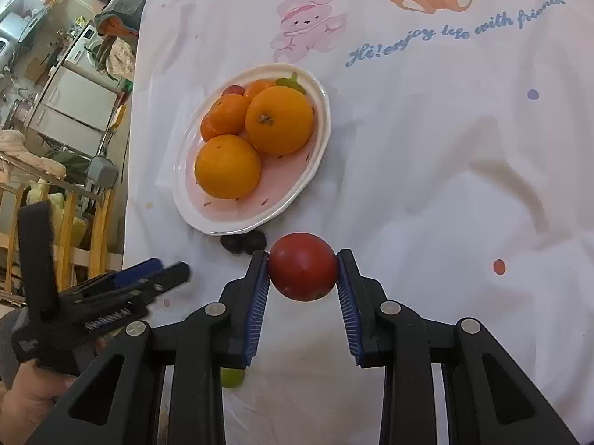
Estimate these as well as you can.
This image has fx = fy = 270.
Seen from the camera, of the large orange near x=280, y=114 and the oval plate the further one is the oval plate.
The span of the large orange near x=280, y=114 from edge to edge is 2.3 inches.
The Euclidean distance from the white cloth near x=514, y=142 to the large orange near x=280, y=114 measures 7.3 inches.
